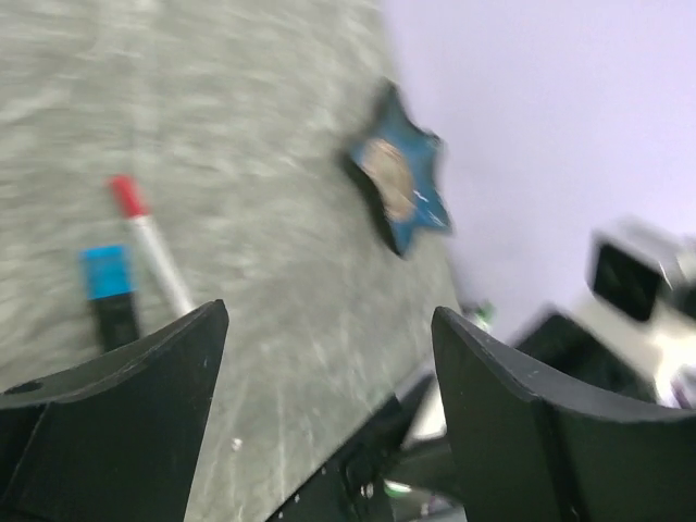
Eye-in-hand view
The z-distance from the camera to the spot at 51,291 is twenty-six centimetres.
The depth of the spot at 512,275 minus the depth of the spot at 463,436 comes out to fifty-five centimetres.
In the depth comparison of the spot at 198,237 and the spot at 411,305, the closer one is the spot at 198,237.
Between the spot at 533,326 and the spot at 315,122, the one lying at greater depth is the spot at 315,122.
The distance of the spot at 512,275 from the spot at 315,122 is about thirty-nine centimetres.
